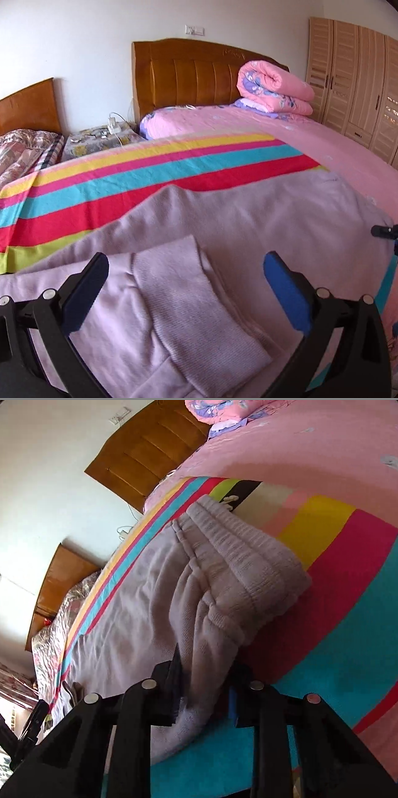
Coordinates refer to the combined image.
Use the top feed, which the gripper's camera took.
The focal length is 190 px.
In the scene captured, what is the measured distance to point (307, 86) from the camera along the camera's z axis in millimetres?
1249

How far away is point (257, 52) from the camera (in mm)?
1520

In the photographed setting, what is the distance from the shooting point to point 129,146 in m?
0.432

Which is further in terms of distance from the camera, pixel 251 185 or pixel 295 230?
pixel 251 185

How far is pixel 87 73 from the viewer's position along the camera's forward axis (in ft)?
3.235

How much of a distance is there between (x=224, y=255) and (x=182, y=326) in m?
0.097

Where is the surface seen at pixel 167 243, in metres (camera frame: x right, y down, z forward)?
(-0.028, 0.040, 0.164)

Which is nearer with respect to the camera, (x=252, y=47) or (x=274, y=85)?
(x=274, y=85)

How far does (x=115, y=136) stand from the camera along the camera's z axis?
1.074m

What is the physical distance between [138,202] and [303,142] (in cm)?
93.6

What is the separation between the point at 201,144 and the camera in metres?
0.450

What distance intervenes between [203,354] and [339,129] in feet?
9.470

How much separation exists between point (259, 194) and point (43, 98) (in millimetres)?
1512

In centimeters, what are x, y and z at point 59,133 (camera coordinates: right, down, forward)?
(-105.4, -51.0, 108.8)

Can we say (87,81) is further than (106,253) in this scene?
Yes

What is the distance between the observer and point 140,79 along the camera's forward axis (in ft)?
3.761

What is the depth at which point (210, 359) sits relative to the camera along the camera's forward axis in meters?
0.100
